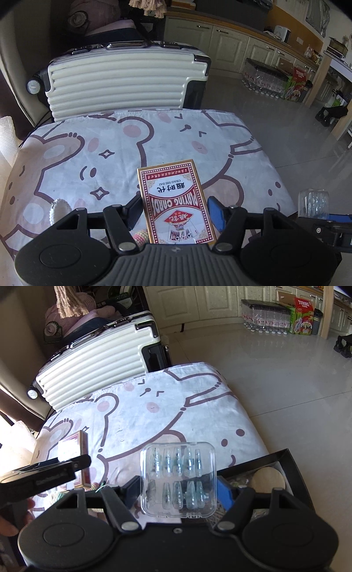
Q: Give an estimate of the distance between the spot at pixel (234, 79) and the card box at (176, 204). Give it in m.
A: Approximately 1.491 metres.
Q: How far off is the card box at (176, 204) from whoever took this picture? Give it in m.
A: Approximately 0.138 metres.
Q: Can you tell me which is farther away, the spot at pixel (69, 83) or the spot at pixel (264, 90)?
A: The spot at pixel (264, 90) is deeper.
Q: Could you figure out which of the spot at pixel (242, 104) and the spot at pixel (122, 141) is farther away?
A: The farther one is the spot at pixel (242, 104).
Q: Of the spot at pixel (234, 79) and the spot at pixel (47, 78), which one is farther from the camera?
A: The spot at pixel (234, 79) is further away.
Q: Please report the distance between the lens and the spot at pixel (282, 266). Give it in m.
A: The camera is 0.041 metres from the spot at pixel (282, 266).
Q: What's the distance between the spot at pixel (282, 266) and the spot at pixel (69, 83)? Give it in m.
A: Roughly 0.479 metres in a straight line.
